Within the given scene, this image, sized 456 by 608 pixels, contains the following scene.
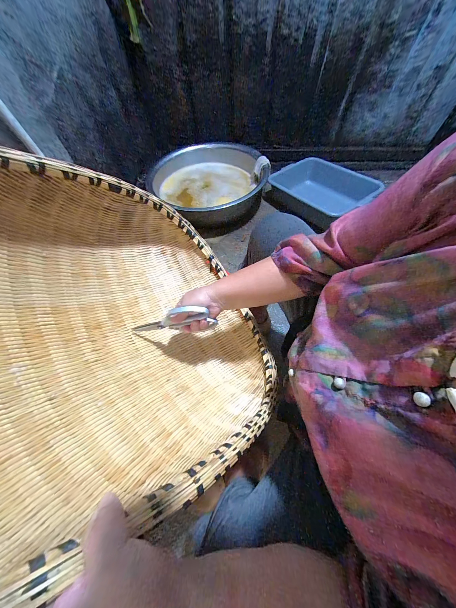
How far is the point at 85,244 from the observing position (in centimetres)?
46.8

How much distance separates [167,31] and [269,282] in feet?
4.602

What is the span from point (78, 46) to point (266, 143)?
0.940 m

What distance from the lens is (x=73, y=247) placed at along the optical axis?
1.456 feet

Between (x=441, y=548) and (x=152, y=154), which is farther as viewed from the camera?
(x=152, y=154)

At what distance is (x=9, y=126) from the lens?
55.2cm

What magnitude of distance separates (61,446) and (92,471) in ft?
0.172

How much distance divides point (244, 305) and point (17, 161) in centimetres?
40.4

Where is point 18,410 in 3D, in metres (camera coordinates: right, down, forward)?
(-0.274, 0.139, 0.267)

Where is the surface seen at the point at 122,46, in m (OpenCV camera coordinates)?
(-0.467, -1.146, 0.908)

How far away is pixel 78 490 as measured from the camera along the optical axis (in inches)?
9.15

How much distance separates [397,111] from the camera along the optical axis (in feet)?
3.638

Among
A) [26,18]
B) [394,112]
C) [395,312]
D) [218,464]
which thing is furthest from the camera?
[394,112]

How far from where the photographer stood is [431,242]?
0.164 metres

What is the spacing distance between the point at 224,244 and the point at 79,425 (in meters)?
0.986

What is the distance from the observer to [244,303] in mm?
398

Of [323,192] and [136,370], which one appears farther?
[323,192]

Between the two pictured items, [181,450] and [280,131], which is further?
[280,131]

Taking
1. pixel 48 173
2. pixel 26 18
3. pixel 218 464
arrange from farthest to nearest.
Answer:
pixel 26 18 → pixel 48 173 → pixel 218 464

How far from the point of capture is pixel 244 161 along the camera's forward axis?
1317 mm

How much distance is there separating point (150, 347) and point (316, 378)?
0.385 m

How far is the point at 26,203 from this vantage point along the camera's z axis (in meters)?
0.345

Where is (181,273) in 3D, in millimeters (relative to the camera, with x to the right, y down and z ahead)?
(-140, -92, 612)
